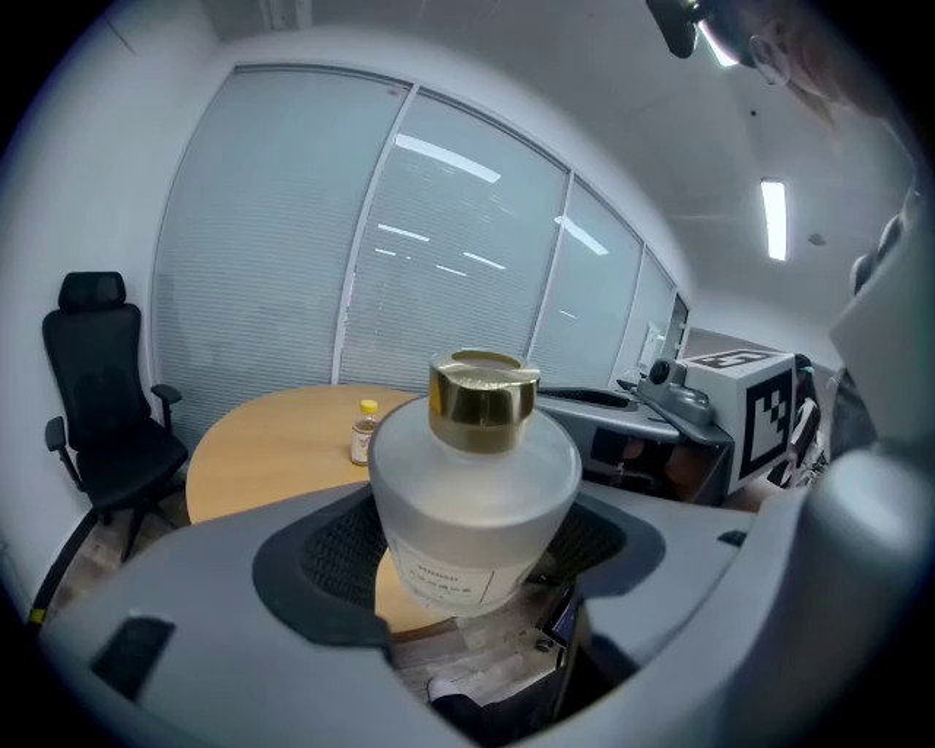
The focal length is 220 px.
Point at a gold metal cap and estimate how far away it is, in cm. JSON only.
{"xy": [482, 393], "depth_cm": 4.4}
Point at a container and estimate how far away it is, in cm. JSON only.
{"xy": [475, 476], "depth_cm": 5.1}
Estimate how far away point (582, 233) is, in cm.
129.4
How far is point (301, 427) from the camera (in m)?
0.576
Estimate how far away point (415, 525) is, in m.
0.049
